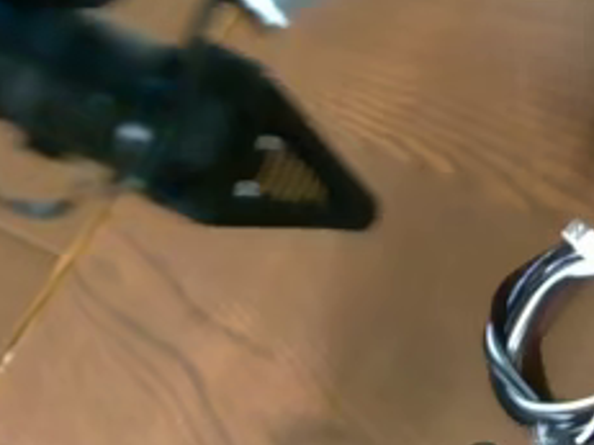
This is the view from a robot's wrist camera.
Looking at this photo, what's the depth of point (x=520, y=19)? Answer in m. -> 0.62
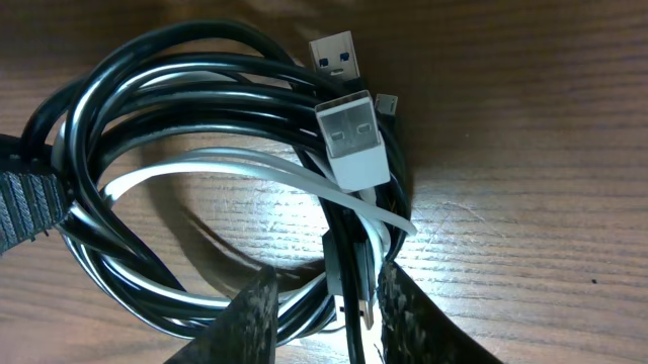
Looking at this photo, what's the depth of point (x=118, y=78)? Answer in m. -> 0.08
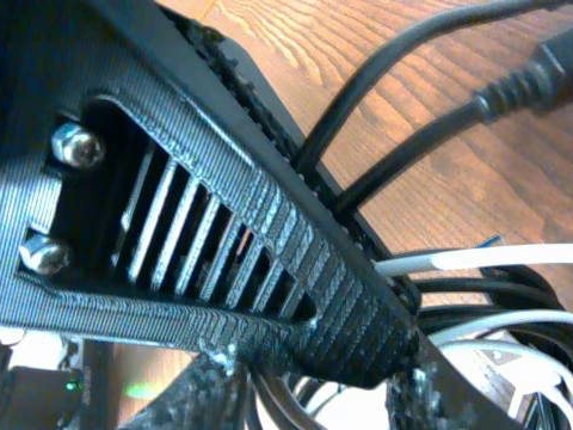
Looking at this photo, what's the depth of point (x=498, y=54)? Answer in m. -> 0.23
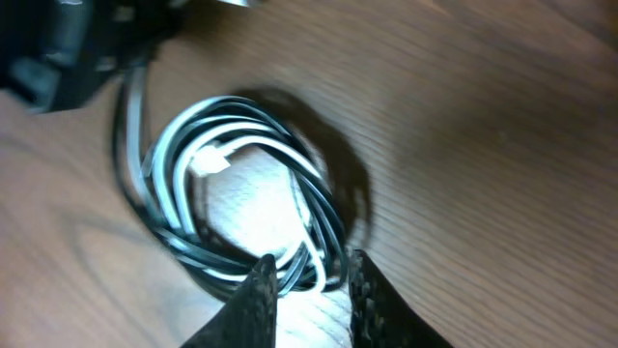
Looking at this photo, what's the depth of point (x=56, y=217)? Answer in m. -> 0.23
